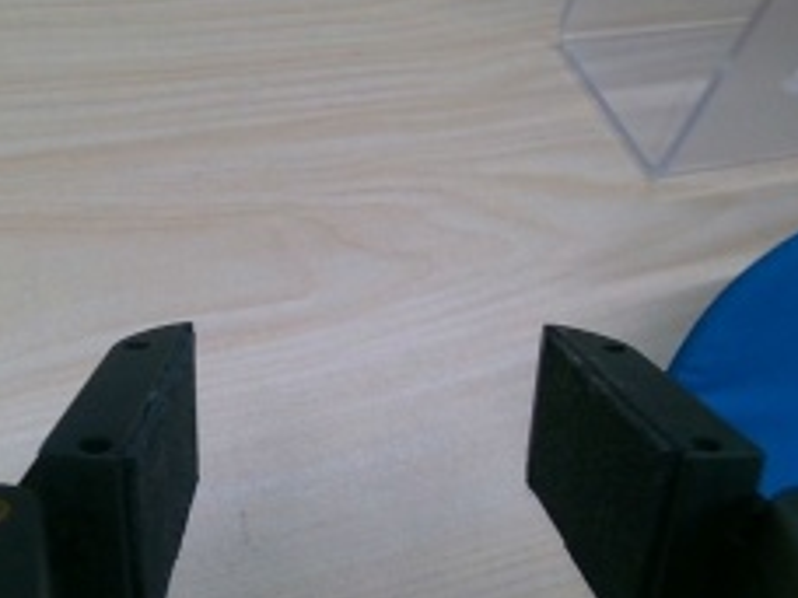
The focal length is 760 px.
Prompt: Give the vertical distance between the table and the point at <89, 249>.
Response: It's 0.0 centimetres up.

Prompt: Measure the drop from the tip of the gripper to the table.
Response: I'd estimate 5.7 centimetres.

